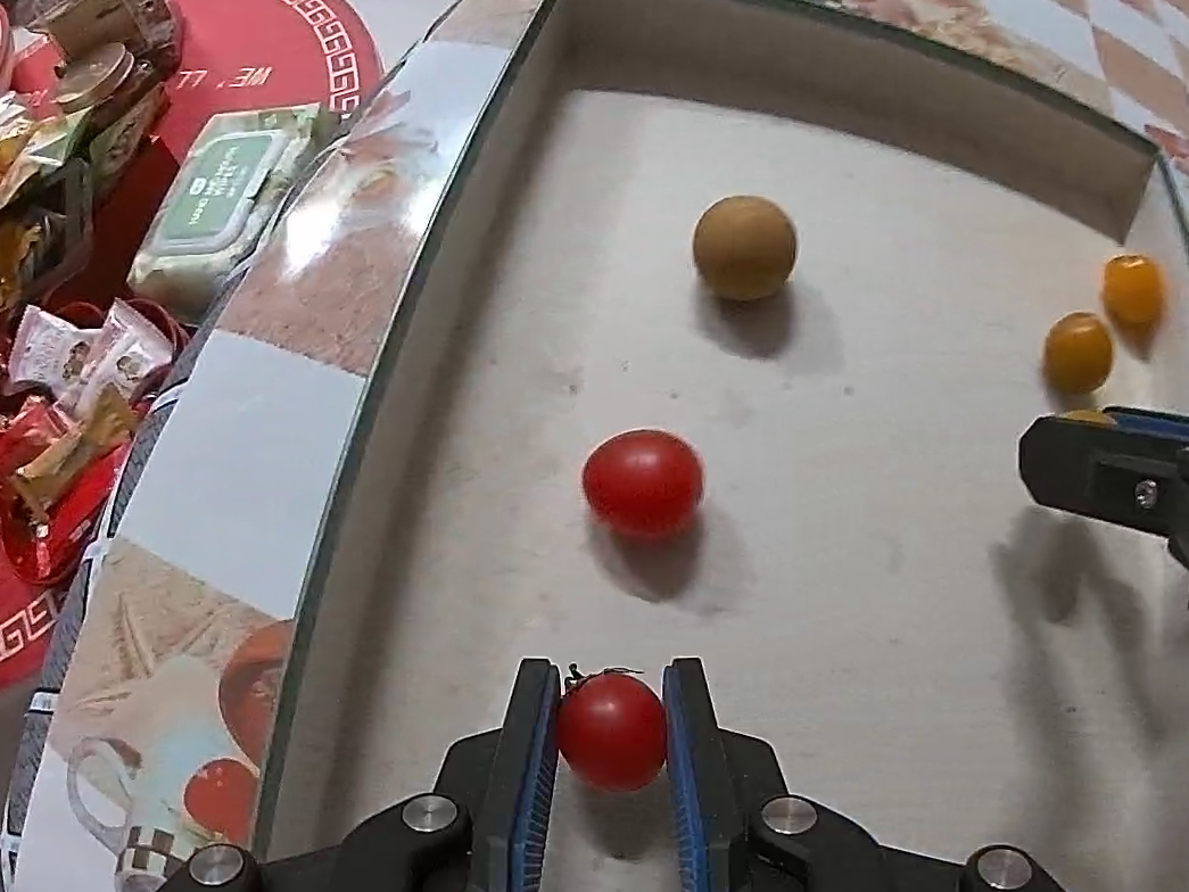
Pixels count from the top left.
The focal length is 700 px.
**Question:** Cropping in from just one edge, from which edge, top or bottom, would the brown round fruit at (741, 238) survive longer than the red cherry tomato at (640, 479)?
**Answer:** bottom

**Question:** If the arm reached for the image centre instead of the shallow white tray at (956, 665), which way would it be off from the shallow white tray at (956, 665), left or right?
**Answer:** left

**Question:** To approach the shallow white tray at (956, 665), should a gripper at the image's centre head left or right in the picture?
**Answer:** right

